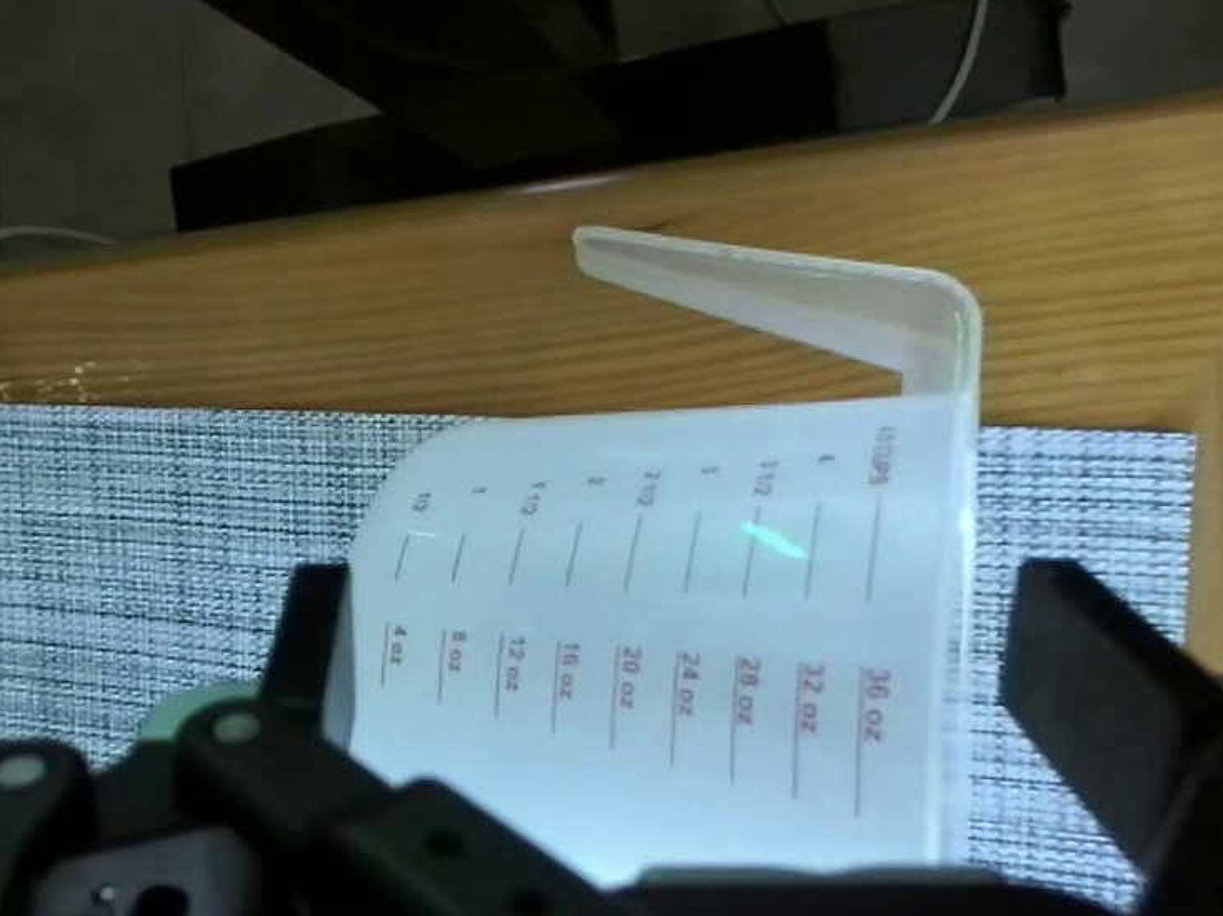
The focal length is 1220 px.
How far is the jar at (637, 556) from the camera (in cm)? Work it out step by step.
Physical size ≈ 11.7 cm
Edge pixels: (351, 549), (974, 565)
Size in pixels = √((974 − 351)² + (565 − 549)²) = 623 px
Distance = focal length × physical size ÷ size in pixels = 1220 × 11.7 ÷ 623 = 22.9 cm
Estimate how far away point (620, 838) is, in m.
0.216
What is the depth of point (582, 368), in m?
0.329
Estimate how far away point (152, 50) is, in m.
1.116
